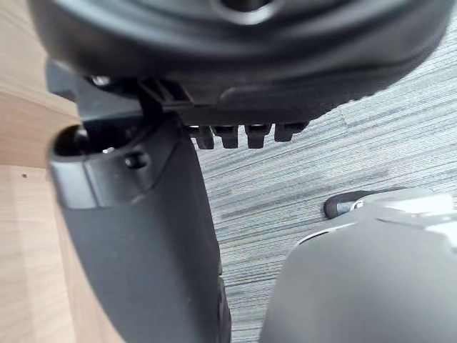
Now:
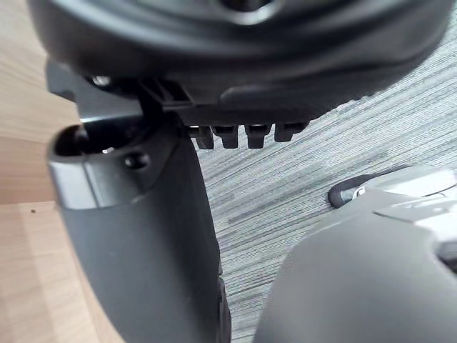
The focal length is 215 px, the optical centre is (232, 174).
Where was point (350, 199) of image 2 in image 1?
[347, 211]
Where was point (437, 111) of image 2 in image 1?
[442, 140]
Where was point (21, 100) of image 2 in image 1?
[33, 59]
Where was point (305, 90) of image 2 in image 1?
on the gripper
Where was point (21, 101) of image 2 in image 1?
[33, 61]
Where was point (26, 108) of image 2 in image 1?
[37, 69]
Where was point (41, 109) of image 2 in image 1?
hidden
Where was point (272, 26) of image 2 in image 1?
on the gripper
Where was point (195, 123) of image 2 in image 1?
on the gripper
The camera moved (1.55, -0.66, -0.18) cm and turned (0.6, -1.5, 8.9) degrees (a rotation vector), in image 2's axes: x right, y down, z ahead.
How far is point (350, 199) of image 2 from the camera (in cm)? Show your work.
Match in image 1: (347, 211)
Lens distortion: small
With the camera's turn undone = (347, 211) rotated by (-0.6, 1.5, -8.9) degrees = (359, 195)
Disparity in x = 359 - 350 = 9 px, too small to triangulate
Estimated depth: about 50.8 cm
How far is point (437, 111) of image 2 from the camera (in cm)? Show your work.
Match in image 1: (442, 140)
Lens distortion: small
With the camera's turn undone = (442, 140) rotated by (-0.6, 1.5, -8.9) degrees = (445, 108)
Disparity in x = 445 - 437 = 8 px, too small to triangulate
Estimated depth: about 46.2 cm
